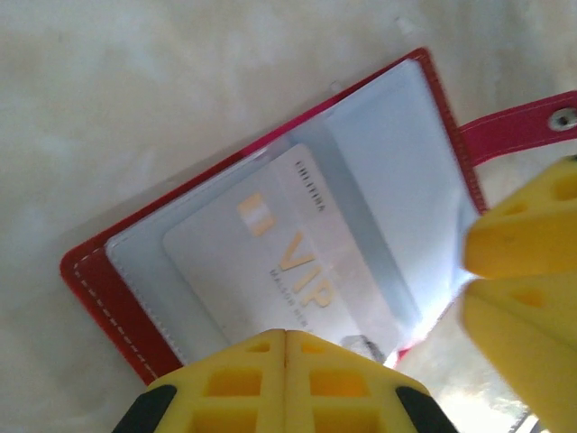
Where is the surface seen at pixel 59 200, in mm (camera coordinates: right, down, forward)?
(-55, -5, 87)

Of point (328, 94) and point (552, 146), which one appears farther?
point (552, 146)

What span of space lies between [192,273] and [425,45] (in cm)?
14.5

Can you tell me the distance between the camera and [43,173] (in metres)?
0.085

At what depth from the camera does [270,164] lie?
0.356 feet

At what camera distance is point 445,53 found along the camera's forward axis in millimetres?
168

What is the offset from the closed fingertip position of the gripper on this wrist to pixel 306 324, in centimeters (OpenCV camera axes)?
(0.7, -0.2, 1.7)

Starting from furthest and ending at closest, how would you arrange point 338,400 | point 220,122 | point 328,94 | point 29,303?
point 328,94 → point 220,122 → point 29,303 → point 338,400

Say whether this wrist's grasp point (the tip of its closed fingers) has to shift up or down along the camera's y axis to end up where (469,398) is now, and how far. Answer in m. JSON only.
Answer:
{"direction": "down", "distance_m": 0.053}

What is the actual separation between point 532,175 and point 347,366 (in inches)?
7.86

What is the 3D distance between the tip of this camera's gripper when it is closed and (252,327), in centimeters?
1.3

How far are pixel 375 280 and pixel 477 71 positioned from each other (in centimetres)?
13.2

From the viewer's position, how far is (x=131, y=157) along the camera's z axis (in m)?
0.095

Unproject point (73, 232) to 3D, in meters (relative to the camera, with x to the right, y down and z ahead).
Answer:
(-0.052, 0.003, 0.088)

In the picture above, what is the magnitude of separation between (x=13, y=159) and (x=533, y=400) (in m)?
0.125

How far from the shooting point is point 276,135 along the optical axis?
0.117 metres

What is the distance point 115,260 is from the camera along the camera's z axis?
8.9 centimetres

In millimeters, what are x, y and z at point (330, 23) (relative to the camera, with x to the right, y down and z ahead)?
(18, -74, 132)

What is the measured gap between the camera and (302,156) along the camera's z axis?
11.3cm

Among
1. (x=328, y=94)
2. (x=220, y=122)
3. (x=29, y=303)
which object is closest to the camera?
(x=29, y=303)

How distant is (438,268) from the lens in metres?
0.141

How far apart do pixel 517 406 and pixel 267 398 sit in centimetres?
20.2

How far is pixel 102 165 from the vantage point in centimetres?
9.2

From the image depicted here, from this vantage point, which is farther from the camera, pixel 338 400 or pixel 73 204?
pixel 73 204

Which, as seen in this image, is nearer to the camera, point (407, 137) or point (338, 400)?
point (338, 400)

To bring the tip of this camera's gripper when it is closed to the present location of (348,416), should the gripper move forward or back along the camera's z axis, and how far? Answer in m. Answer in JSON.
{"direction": "back", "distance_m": 0.035}
